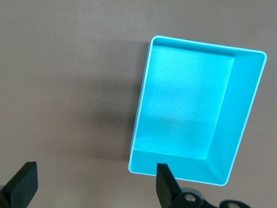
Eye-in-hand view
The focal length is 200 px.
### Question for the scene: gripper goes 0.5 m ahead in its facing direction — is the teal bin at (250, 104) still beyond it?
Nope

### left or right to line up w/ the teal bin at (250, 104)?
Right

